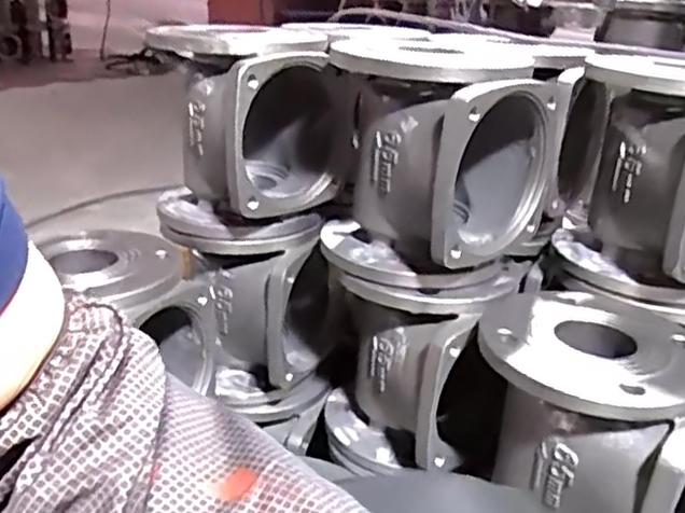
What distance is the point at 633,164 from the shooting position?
2.076 feet

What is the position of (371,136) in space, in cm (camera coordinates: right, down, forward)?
(2.5, -10.6, 63.6)

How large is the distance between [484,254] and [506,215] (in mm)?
68

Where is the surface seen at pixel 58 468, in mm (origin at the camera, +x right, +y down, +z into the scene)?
(-103, 77, 260)

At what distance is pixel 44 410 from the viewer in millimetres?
262

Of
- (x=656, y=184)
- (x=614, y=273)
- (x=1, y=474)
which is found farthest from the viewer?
(x=614, y=273)

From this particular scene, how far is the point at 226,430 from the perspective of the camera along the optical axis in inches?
11.50

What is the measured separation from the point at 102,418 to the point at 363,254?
42.5cm

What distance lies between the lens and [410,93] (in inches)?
23.51

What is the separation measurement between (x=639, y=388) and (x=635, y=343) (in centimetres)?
6.9

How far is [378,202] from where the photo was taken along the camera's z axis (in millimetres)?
647

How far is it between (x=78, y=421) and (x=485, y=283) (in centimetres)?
45.0

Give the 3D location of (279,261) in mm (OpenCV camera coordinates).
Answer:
(-67, 5, 762)

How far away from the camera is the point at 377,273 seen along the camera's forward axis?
0.651 m

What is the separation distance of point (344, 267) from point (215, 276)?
0.615 ft

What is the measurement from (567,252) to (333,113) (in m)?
0.288

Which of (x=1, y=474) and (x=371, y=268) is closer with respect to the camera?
(x=1, y=474)

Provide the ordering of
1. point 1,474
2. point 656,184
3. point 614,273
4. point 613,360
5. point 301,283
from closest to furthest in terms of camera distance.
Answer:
point 1,474, point 613,360, point 656,184, point 614,273, point 301,283

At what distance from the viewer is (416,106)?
58.8cm

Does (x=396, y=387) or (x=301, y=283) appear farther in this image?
(x=301, y=283)

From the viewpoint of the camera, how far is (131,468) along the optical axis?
0.862ft

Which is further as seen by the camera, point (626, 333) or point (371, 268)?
point (371, 268)

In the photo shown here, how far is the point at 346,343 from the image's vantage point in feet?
3.051
